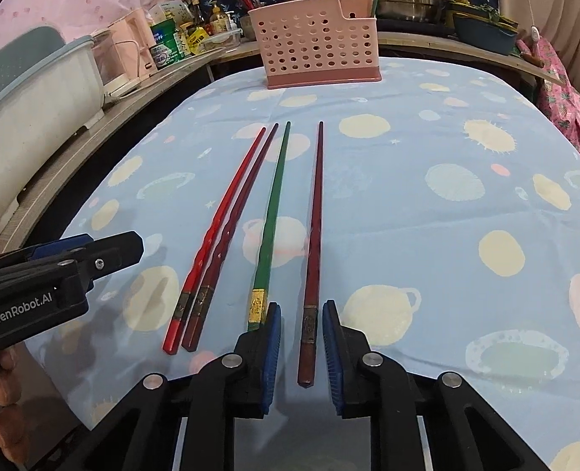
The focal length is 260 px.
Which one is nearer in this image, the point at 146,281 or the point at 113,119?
the point at 146,281

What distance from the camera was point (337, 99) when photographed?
291 mm

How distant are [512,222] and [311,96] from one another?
0.284m

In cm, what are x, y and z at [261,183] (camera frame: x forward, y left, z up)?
(20.8, 2.3, 4.2)

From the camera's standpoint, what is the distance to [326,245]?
0.509ft

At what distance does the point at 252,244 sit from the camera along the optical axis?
0.168 meters

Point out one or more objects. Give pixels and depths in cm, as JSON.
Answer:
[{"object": "blue tablecloth", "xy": [427, 237], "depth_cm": 14.2}]

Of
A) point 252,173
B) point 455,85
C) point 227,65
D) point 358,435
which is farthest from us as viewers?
point 227,65

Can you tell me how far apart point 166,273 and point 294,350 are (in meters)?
0.107

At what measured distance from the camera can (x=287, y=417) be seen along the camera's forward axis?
0.317ft

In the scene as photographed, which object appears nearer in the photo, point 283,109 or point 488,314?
point 488,314

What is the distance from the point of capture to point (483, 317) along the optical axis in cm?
10.2

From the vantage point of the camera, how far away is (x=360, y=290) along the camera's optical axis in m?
0.131

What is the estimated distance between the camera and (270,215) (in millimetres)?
180

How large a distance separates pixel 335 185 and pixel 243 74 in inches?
18.94

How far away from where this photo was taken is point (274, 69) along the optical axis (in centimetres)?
36.0

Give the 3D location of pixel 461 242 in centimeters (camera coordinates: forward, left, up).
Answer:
(13.4, -10.4, -0.3)

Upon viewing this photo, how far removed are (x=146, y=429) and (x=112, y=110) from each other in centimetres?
58.0
